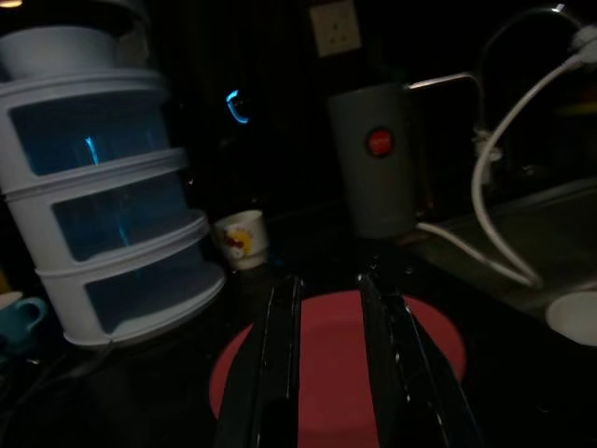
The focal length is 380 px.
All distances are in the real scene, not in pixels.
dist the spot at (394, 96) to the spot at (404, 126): 1.9 in
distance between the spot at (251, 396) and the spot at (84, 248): 18.9 in
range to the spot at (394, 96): 22.7 in
